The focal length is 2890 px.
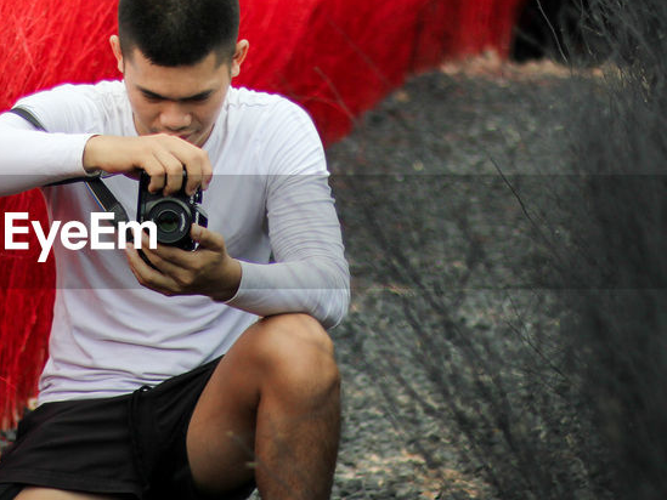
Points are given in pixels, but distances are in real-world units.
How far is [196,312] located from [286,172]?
0.32 m

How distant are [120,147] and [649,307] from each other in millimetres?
1236

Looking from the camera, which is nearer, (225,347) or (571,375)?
(571,375)

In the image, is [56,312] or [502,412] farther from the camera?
[56,312]

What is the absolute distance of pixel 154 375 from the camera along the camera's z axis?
4.79 m

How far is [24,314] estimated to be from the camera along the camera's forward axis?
20.2 feet

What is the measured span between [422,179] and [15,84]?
168 inches

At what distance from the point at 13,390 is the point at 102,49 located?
94cm

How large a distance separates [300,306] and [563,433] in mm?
982

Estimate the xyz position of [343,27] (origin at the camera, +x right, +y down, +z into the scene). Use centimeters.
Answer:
(4, -82, 1066)

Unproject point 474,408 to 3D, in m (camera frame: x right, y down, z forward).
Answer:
(0.16, 0.18, 3.35)

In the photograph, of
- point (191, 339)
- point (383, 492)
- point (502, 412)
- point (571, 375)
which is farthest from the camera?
point (383, 492)

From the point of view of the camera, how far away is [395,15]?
466 inches

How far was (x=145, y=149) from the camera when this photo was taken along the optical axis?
4.20 metres

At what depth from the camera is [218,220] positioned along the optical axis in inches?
190

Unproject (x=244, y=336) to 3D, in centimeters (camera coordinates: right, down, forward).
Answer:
(-14, 13, 444)

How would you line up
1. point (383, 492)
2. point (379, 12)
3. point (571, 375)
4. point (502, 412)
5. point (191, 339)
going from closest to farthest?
point (502, 412) < point (571, 375) < point (191, 339) < point (383, 492) < point (379, 12)

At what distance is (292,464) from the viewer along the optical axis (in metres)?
4.33

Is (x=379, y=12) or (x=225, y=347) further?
(x=379, y=12)

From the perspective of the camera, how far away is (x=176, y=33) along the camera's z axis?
439cm

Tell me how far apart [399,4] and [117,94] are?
674cm

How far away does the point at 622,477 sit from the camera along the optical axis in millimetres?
3085

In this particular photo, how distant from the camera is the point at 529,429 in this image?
3.45m
